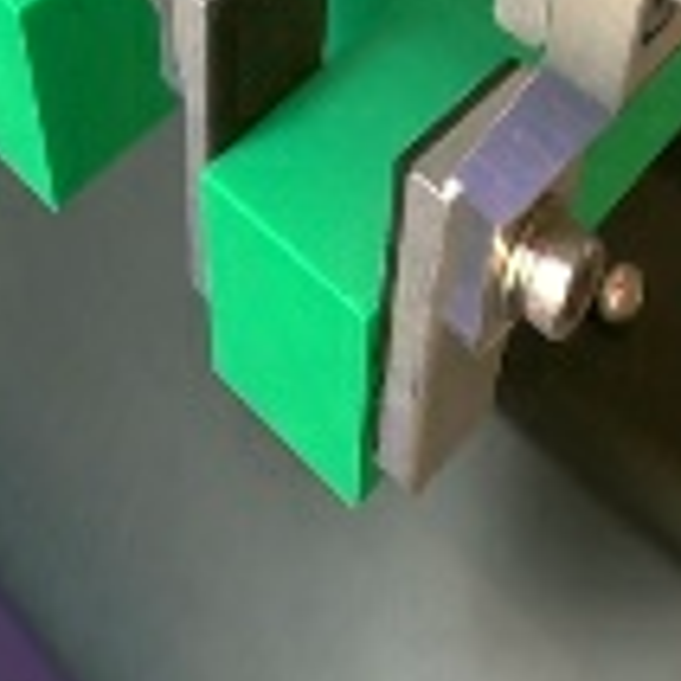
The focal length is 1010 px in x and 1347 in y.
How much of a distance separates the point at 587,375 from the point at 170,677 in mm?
129

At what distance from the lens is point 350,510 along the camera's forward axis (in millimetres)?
272

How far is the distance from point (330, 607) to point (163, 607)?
0.051m

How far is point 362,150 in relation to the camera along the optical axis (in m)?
0.152

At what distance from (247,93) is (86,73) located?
0.139ft

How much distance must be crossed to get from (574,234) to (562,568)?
5.63 inches

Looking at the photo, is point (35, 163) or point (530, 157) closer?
point (530, 157)

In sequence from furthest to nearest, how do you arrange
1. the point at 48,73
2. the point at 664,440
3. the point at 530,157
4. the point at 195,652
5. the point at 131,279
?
1. the point at 131,279
2. the point at 195,652
3. the point at 664,440
4. the point at 48,73
5. the point at 530,157

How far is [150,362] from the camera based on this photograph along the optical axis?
0.305 metres

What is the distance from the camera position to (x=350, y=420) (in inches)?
5.58

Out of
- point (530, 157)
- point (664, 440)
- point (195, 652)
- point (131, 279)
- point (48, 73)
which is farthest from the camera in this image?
point (131, 279)

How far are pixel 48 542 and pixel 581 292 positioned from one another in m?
0.224

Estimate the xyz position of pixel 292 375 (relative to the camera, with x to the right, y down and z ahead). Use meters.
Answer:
(-0.007, 0.004, 0.148)

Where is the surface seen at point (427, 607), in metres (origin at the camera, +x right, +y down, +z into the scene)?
(0.022, 0.052, 0.258)

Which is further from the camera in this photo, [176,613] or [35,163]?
[176,613]

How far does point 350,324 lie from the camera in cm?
13.6

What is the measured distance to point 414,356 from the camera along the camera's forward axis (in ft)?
0.425

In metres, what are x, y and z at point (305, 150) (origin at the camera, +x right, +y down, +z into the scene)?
(-0.005, -0.020, 0.151)

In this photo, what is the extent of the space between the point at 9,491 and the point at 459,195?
9.15 inches

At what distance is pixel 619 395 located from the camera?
248 mm

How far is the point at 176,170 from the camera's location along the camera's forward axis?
0.318 meters

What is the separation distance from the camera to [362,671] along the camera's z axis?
0.260 m

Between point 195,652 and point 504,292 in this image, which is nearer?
point 504,292
